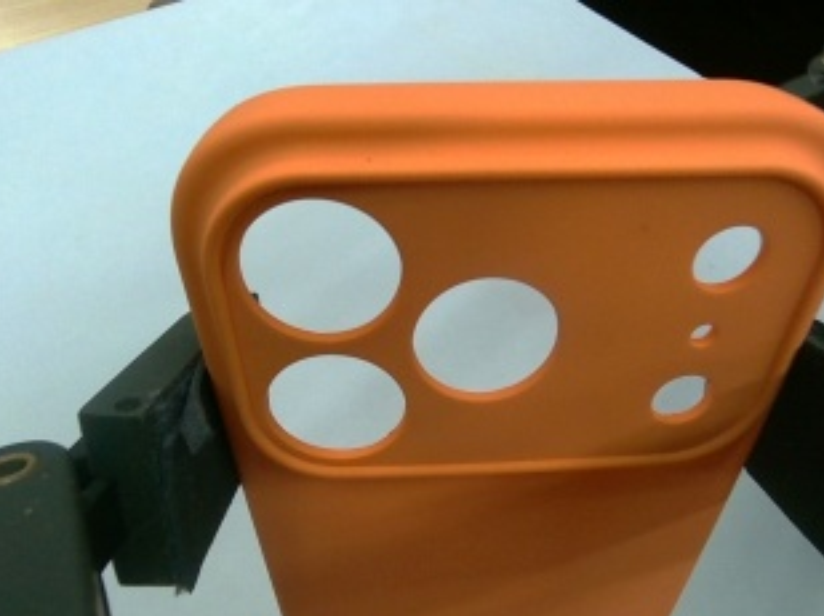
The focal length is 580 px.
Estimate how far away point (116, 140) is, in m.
0.276
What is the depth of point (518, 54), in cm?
39.6
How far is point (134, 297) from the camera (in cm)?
23.1
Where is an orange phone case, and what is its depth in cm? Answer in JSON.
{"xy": [510, 526], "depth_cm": 8.0}
